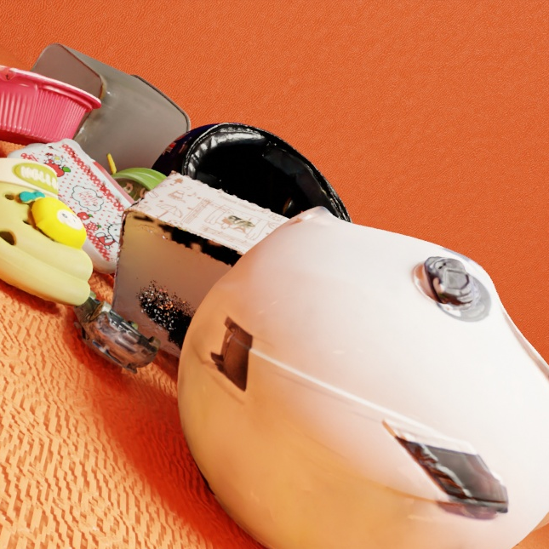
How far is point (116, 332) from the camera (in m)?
0.577
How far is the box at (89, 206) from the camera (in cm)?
79.4
